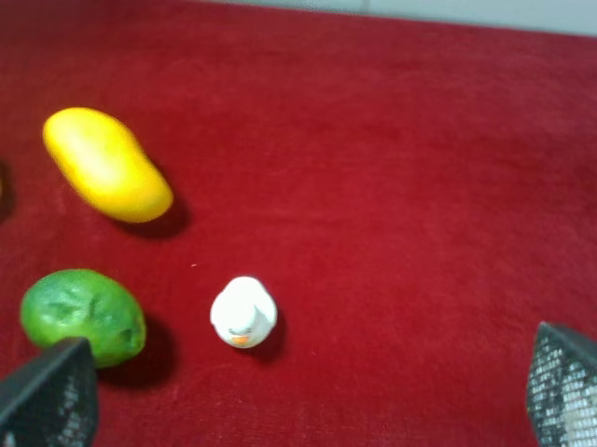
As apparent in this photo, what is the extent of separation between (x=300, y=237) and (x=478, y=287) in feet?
0.473

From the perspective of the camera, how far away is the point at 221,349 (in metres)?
0.414

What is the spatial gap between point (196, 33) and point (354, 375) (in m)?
0.373

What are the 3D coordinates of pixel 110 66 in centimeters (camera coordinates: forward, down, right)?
(55.1, -15.2, -18.3)

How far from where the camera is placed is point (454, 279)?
0.444m

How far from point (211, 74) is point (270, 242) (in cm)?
19.2

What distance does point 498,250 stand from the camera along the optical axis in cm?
45.7

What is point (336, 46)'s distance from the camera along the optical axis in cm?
56.9

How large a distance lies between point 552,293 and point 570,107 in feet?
0.642

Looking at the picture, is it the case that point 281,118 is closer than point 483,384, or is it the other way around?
point 483,384

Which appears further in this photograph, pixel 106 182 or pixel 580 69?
pixel 580 69

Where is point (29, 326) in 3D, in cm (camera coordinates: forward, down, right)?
(36.8, 6.6, -17.4)

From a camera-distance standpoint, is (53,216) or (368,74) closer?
(53,216)

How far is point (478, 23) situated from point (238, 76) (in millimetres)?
256

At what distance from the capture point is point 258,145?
19.94 inches

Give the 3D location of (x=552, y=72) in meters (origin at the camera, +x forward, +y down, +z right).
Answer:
(0.555, -0.147, 0.243)

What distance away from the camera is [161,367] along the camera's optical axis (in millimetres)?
407

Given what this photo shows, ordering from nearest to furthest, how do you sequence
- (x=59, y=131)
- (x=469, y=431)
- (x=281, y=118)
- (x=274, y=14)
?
(x=469, y=431) < (x=59, y=131) < (x=281, y=118) < (x=274, y=14)

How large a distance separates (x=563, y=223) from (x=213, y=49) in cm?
36.0

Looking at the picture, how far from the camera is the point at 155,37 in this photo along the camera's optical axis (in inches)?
22.49

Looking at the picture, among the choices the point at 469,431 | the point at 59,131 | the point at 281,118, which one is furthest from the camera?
the point at 281,118

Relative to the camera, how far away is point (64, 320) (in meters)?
0.361

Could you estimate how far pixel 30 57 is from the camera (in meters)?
0.556
